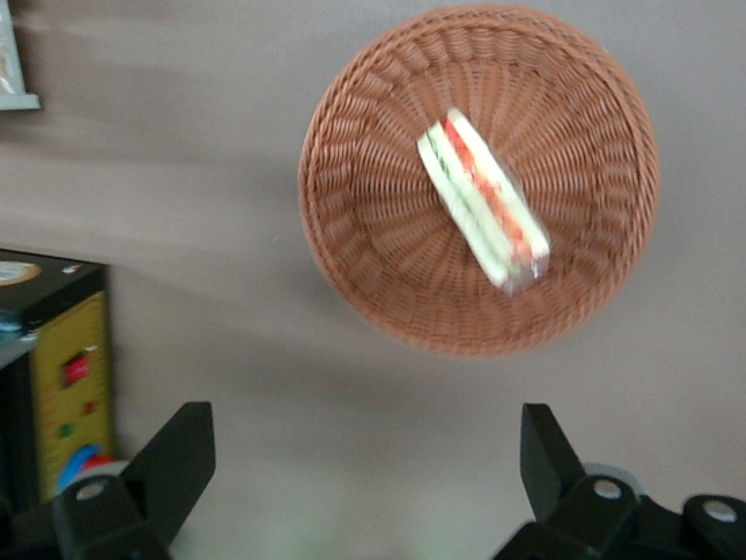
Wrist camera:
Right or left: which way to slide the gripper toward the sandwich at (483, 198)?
Right
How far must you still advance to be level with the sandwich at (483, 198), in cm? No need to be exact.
24 cm
